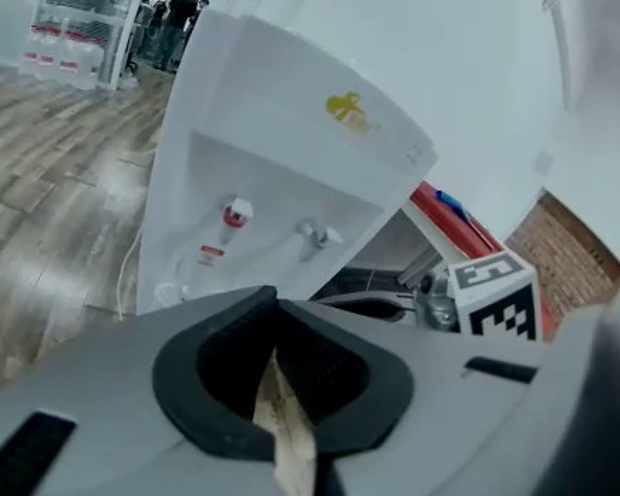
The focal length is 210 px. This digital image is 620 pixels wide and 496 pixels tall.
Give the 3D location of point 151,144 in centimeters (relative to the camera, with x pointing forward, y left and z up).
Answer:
(115.2, 114.2, 70.7)

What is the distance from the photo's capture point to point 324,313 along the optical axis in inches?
3.98

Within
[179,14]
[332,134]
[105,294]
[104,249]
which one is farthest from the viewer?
[179,14]

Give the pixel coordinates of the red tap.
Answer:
(238, 215)

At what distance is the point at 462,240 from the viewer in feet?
1.430

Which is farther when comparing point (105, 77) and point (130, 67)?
point (130, 67)

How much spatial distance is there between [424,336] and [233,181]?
0.205m

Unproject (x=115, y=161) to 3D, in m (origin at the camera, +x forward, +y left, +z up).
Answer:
(0.878, 1.145, 0.458)

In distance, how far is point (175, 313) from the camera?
7.4cm

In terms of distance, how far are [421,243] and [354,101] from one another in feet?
5.005

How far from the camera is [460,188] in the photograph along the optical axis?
1.140 m

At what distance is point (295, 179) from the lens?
211 millimetres

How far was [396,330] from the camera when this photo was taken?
83 millimetres

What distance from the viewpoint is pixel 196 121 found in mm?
135

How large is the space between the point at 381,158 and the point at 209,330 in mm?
215

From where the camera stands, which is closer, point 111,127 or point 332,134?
point 332,134

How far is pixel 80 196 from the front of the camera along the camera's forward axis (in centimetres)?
64.3

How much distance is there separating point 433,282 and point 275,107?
20.3 centimetres
